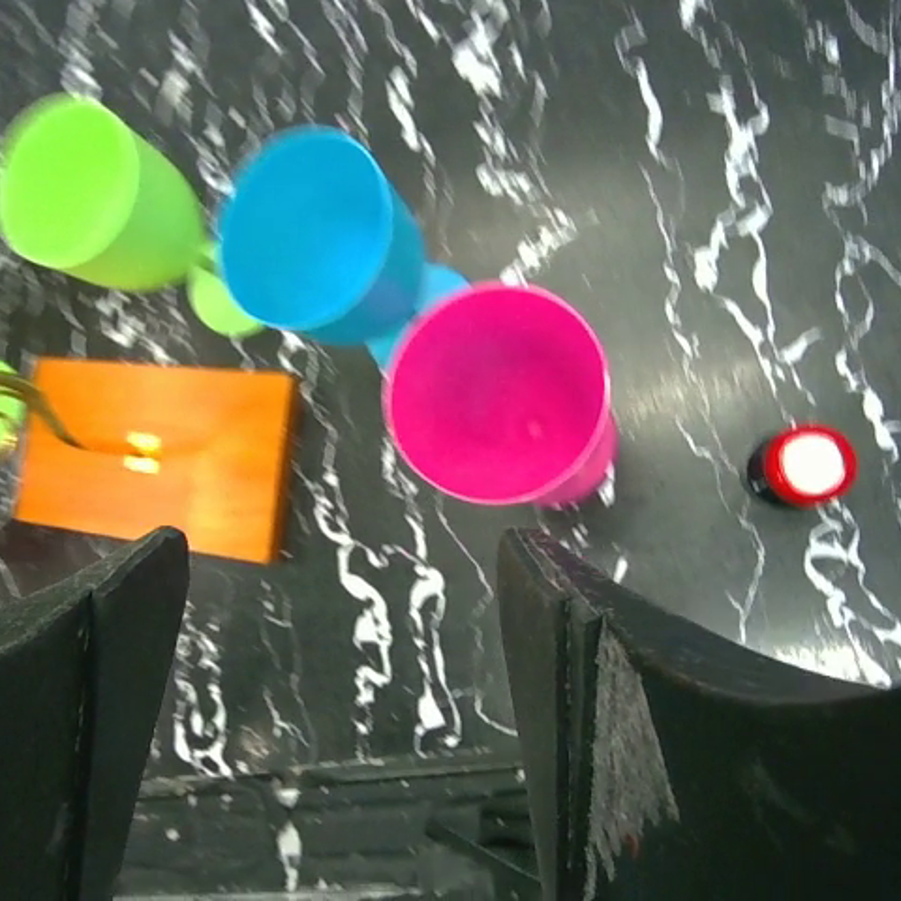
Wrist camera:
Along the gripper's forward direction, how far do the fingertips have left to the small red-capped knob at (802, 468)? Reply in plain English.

Approximately 4.4 inches.

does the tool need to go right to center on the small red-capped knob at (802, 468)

yes

